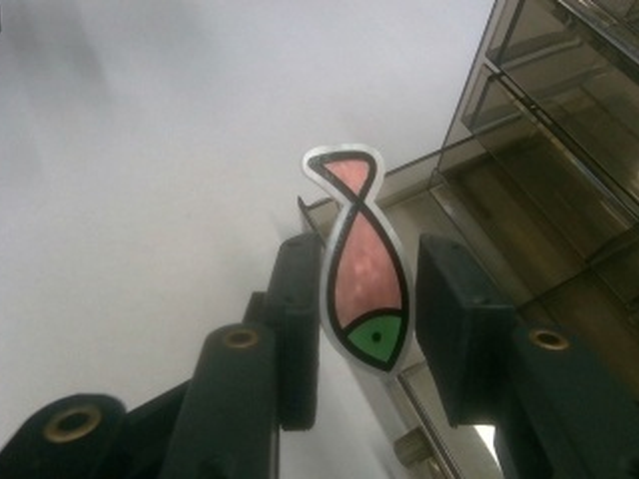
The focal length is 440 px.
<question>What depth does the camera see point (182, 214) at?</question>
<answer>0.213 metres</answer>
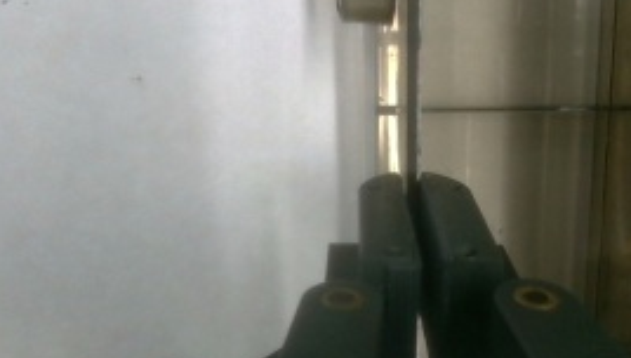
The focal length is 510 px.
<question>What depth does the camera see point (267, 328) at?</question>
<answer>0.135 metres</answer>
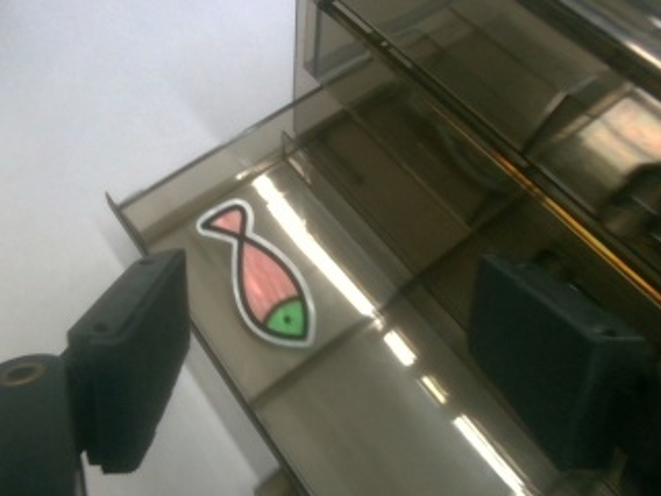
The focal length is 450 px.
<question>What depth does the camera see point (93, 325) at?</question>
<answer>0.064 metres</answer>
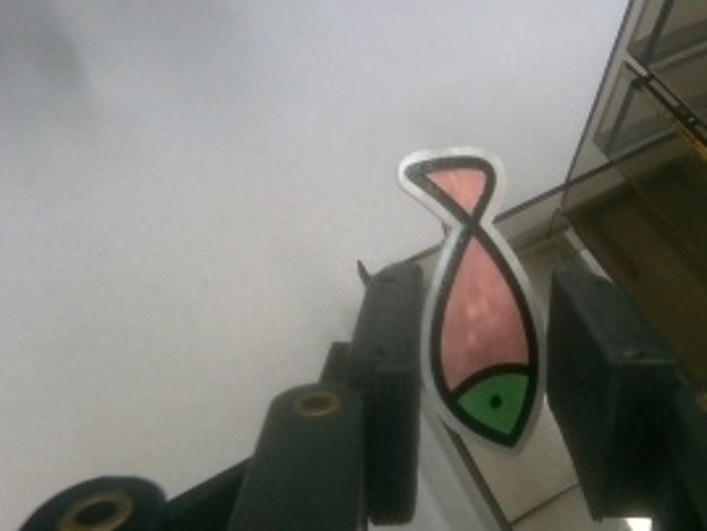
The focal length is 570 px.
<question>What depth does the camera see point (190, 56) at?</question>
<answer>0.257 metres</answer>
